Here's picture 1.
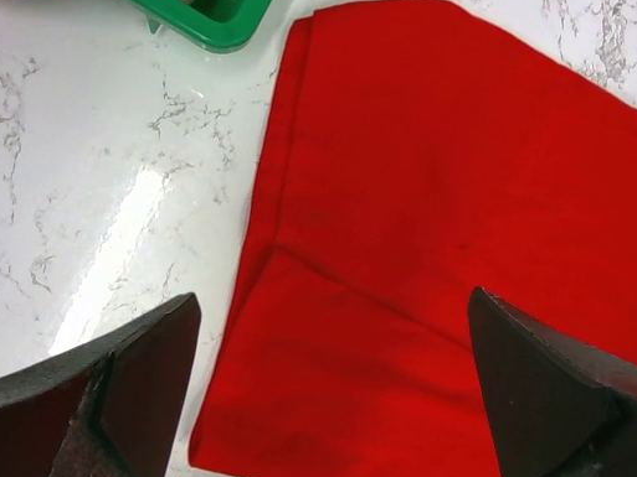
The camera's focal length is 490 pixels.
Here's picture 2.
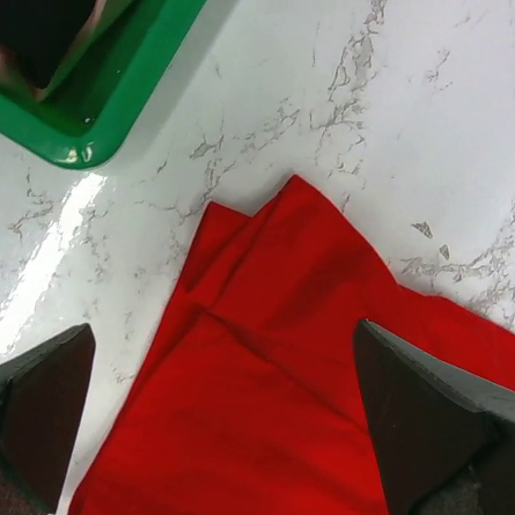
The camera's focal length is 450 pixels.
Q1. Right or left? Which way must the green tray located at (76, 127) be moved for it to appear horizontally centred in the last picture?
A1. right

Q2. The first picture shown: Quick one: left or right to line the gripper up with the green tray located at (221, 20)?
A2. left

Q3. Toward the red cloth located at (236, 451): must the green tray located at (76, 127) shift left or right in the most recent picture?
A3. right

